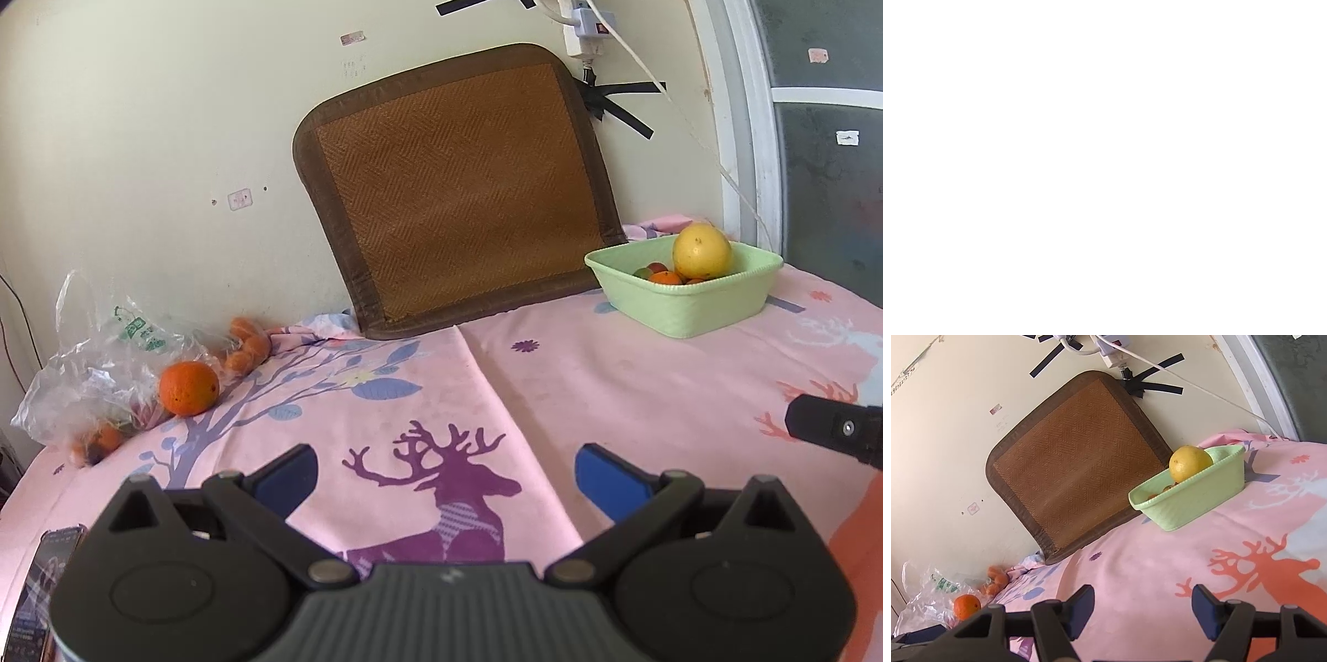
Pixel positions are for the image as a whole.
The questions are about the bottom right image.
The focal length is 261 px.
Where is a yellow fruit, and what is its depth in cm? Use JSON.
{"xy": [1190, 463], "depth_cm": 34.1}
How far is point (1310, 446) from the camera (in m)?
0.331
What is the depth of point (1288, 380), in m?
0.402
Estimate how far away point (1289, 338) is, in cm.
31.1
